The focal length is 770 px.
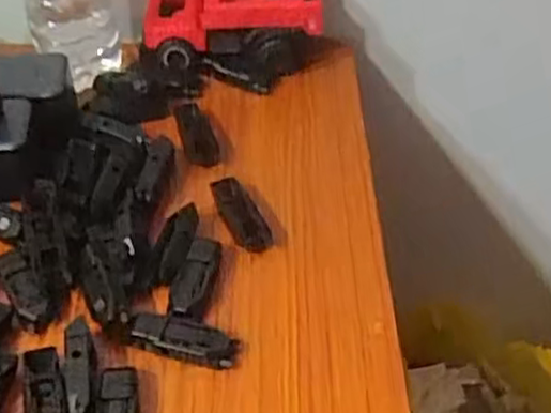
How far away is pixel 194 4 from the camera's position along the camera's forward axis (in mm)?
610

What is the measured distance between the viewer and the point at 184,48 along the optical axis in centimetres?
63.1

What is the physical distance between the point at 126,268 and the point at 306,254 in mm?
116

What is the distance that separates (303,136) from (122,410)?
0.260 metres

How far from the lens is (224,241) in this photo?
0.502m

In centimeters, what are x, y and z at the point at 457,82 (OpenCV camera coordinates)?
(17.1, -11.6, 74.5)

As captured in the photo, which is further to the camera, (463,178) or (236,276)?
(463,178)

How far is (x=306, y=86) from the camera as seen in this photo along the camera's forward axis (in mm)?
621

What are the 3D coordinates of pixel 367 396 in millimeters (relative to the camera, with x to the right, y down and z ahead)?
(51, 106, 424)

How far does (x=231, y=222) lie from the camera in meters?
0.514

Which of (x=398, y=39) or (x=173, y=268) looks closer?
(x=173, y=268)

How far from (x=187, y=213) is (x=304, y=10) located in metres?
0.205

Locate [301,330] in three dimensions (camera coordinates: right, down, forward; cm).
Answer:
(1.5, 7.4, 45.9)

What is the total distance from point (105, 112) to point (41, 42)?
0.085 meters

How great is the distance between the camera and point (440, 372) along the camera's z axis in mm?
934

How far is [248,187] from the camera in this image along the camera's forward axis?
53.5 cm

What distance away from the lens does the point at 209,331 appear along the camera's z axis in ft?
1.458

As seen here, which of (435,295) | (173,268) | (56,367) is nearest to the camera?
(56,367)

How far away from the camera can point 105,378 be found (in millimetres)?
416

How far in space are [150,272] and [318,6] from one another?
10.50 inches

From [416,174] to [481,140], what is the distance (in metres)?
0.076

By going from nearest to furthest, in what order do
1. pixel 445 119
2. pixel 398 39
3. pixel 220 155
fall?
pixel 220 155 < pixel 398 39 < pixel 445 119

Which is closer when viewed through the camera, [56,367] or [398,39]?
[56,367]
